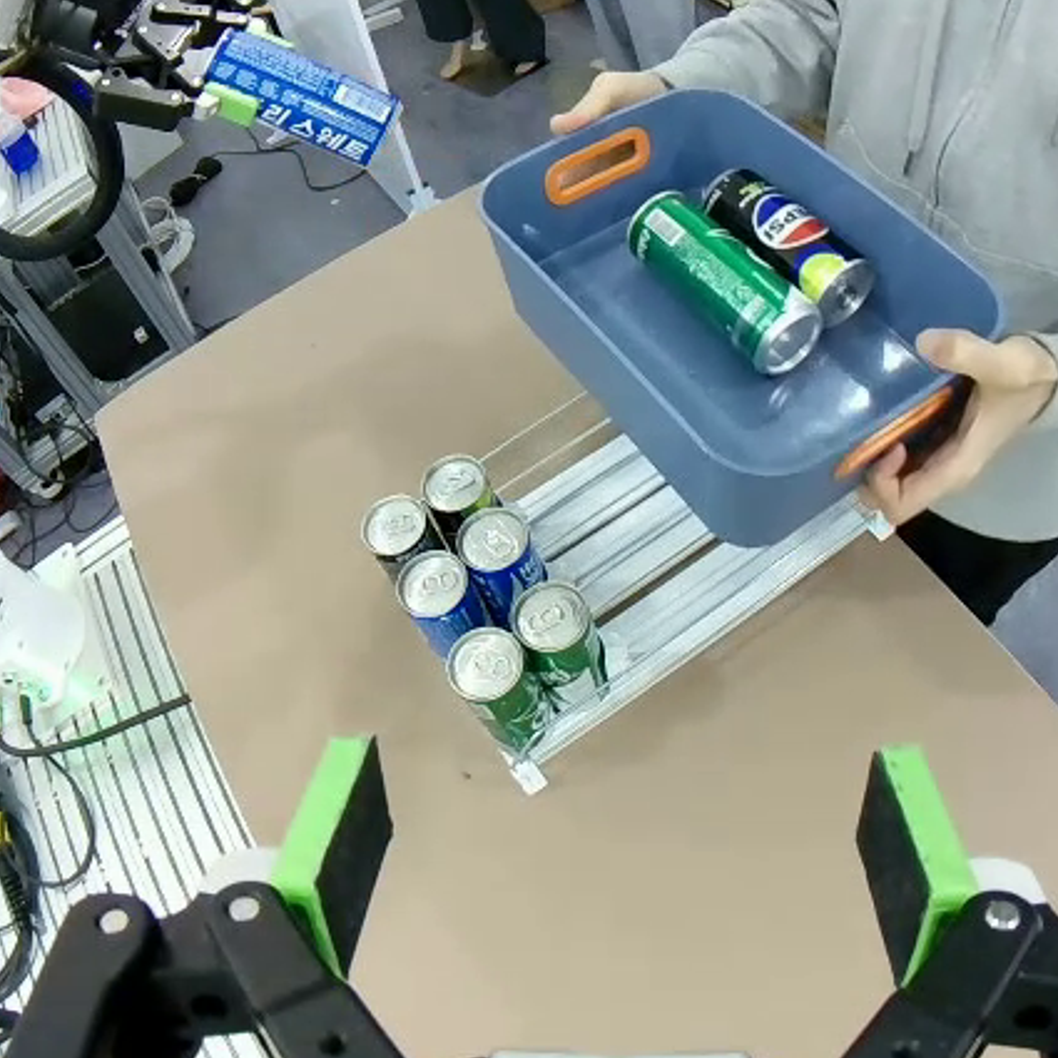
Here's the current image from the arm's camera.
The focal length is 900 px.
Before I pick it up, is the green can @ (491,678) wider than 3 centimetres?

yes

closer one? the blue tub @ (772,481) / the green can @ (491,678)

the blue tub

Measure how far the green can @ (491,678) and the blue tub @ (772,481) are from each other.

24.5 centimetres

